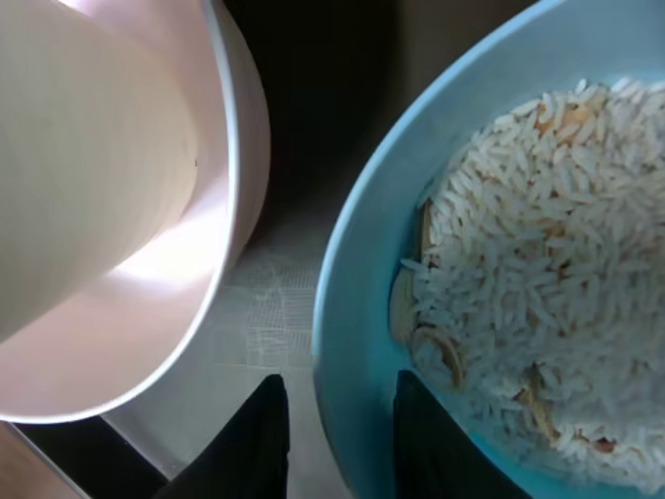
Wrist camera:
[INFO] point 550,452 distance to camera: 11 centimetres
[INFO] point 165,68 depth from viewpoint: 12 centimetres
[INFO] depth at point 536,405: 10 centimetres
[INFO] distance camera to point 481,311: 10 centimetres
